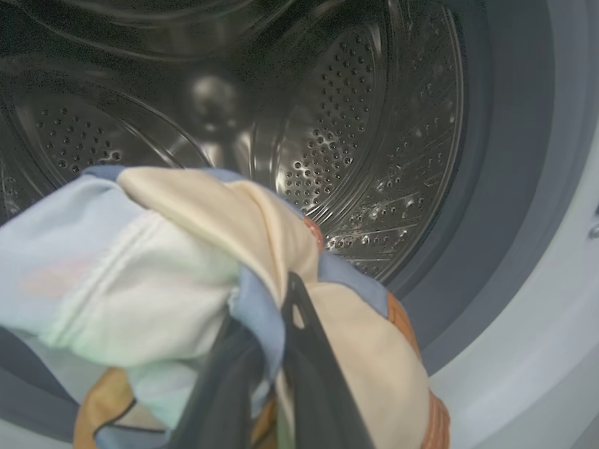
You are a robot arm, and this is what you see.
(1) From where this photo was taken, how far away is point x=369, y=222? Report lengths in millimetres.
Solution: Approx. 523 mm
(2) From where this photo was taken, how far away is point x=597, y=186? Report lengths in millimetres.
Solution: Approx. 199 mm
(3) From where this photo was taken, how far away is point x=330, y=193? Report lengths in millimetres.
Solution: Approx. 591 mm
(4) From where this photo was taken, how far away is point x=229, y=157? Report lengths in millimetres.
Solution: Approx. 513 mm
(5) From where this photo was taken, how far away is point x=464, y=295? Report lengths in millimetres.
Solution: Approx. 230 mm
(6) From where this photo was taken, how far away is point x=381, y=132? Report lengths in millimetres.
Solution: Approx. 542 mm
